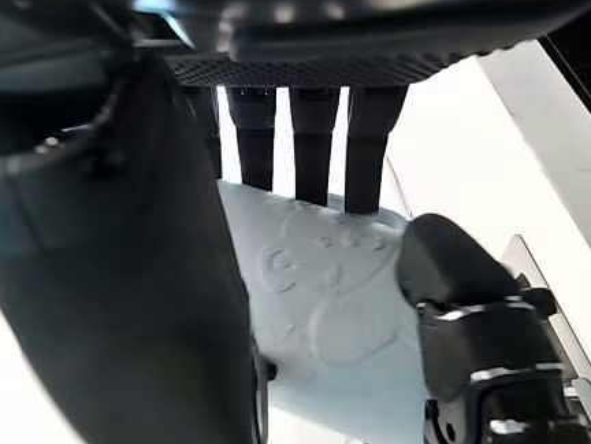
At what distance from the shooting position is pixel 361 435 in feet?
0.363

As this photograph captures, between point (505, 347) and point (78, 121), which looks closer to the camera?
point (78, 121)

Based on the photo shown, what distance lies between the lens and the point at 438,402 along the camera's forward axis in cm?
8.4

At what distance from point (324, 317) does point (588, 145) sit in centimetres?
20.1

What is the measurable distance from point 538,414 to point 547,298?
0.120 feet

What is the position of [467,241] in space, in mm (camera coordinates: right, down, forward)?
(40, 5, 96)

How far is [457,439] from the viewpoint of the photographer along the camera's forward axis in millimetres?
79

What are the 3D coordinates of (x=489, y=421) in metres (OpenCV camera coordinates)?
(0.033, 0.034, 0.072)

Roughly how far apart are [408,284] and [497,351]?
0.030 metres

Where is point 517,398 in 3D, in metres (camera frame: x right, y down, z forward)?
(0.037, 0.030, 0.071)

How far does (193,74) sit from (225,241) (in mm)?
37

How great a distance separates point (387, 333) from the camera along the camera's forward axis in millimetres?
104

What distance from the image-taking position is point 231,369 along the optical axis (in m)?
0.064

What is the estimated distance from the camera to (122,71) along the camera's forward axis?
47mm

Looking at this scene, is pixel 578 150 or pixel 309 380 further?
pixel 578 150

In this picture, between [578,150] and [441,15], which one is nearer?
[441,15]

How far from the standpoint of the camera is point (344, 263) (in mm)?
114

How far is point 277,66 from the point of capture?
0.069 meters

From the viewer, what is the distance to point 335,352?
0.344 feet

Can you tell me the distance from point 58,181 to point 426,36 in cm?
4.8

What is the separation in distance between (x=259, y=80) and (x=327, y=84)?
0.013 m

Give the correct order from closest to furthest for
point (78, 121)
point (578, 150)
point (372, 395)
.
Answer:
point (78, 121) < point (372, 395) < point (578, 150)

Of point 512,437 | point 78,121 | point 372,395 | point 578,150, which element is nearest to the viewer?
point 78,121
